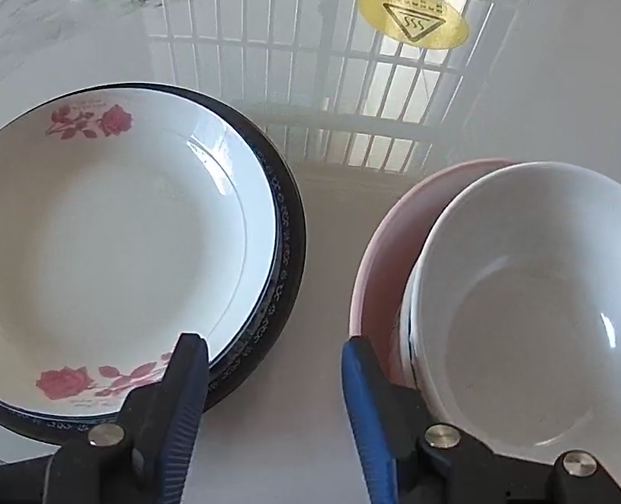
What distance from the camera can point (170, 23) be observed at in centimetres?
31.7

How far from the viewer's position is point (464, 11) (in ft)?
1.217

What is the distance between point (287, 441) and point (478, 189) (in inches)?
5.12

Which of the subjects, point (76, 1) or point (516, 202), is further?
point (76, 1)

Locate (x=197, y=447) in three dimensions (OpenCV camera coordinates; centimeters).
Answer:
(-4.7, 8.5, 18.6)

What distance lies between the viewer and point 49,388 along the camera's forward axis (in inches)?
6.37

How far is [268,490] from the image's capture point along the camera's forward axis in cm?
18.1

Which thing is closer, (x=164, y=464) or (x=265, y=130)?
(x=164, y=464)

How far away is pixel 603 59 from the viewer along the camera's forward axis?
14.77 inches

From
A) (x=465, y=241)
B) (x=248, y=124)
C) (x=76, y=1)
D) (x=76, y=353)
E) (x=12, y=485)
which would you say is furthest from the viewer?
(x=76, y=1)

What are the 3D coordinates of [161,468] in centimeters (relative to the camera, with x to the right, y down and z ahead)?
(-2.5, 3.8, 7.2)

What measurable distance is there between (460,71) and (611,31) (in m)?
0.273

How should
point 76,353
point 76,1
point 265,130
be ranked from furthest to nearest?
point 76,1 > point 265,130 > point 76,353

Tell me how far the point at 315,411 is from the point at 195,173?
0.421ft

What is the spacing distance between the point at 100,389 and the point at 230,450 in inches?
2.42

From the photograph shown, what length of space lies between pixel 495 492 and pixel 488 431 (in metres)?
0.106

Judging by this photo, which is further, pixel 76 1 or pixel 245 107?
pixel 76 1

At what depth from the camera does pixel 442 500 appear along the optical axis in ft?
0.227

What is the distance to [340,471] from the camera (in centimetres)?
18.9

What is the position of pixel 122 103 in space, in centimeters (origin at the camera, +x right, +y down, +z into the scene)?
(-10.0, -7.9, 22.7)

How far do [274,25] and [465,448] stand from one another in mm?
328

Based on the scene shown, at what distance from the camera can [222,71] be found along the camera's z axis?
294 mm

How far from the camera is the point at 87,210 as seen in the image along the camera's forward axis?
216 millimetres
